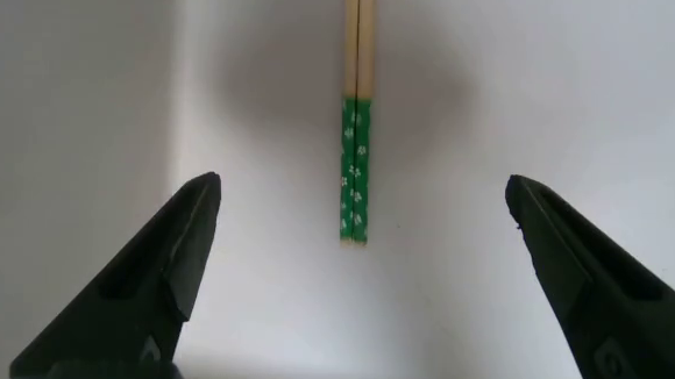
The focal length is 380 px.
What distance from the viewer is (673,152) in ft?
0.62

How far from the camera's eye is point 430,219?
206mm

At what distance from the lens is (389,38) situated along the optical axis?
194 millimetres

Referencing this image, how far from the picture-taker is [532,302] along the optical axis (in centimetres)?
20.7

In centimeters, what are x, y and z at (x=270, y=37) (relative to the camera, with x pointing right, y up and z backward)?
(-3.4, 7.7, -19.5)

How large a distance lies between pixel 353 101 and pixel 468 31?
0.217ft

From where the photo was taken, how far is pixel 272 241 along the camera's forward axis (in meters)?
0.21

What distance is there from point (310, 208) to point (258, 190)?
0.03 metres

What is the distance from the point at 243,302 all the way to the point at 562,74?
0.21 m

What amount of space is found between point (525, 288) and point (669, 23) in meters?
0.14

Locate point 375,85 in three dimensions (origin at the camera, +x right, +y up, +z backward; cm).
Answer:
(2.0, 5.4, -19.8)

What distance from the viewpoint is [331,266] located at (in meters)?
0.21

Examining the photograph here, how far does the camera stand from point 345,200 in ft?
0.68

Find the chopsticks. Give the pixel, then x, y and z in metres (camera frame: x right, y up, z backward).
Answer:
(357, 161), at (0.011, 0.015, -0.203)

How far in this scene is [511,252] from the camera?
0.20 m
